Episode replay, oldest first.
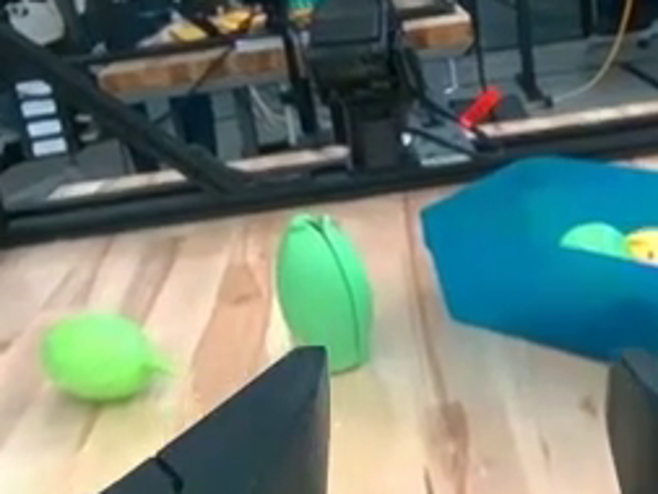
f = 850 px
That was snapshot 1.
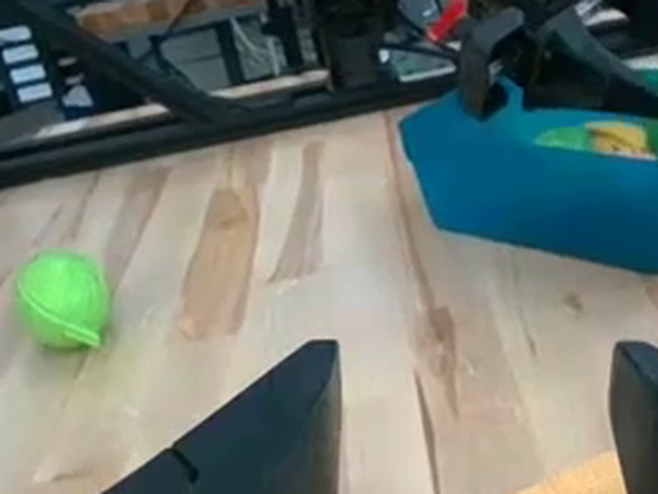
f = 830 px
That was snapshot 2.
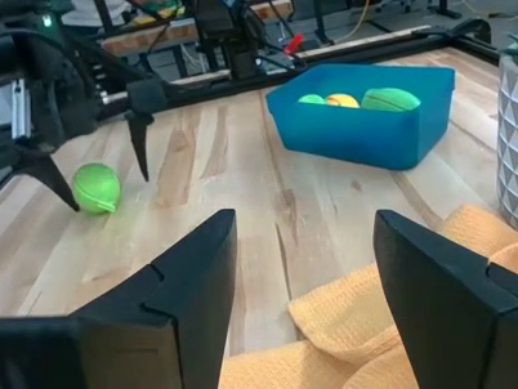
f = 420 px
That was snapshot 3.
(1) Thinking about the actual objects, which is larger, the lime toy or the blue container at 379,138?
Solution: the blue container
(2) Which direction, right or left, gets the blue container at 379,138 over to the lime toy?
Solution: left
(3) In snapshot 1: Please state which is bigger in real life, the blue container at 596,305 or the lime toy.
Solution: the blue container
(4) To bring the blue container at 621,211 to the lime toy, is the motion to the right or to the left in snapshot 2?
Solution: left
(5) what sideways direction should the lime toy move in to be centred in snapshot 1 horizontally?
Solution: right
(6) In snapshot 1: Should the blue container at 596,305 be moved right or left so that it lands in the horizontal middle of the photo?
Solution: left
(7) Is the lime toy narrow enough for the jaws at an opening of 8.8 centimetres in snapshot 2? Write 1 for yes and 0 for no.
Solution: 1
